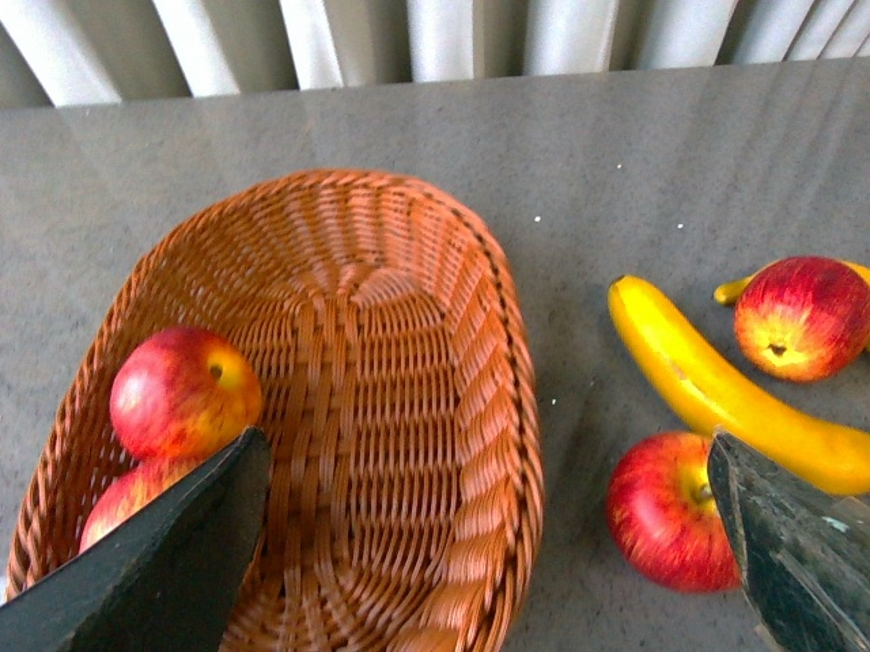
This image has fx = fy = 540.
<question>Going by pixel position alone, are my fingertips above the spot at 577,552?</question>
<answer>Yes.</answer>
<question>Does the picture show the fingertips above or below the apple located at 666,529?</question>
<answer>Above.</answer>
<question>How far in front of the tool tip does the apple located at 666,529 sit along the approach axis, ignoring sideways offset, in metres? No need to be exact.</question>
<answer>0.08 metres.</answer>
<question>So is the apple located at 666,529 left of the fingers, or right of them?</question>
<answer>Right.</answer>
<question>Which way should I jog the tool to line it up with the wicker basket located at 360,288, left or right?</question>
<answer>Left.</answer>
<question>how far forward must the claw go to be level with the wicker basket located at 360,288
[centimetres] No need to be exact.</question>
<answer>27 centimetres.</answer>
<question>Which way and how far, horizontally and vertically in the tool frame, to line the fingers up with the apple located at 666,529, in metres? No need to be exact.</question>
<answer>Right 0.09 metres / down 0.12 metres.</answer>
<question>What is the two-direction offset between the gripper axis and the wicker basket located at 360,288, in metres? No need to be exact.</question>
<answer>Left 0.06 metres / down 0.09 metres.</answer>
